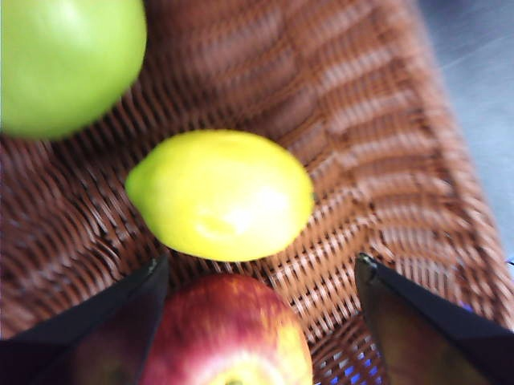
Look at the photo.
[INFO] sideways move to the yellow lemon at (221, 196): 1.6 centimeters to the left
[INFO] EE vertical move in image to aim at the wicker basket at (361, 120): up
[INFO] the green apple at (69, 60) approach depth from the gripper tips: 1.2 centimeters
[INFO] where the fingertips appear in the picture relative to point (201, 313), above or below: above
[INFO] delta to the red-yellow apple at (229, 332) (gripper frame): 1.3 centimeters to the left, 2.7 centimeters down, 0.3 centimeters back
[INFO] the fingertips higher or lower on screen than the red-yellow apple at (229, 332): higher
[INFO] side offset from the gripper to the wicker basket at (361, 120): 5.1 centimeters to the right
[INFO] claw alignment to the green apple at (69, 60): 6.3 centimeters to the left, 7.0 centimeters up
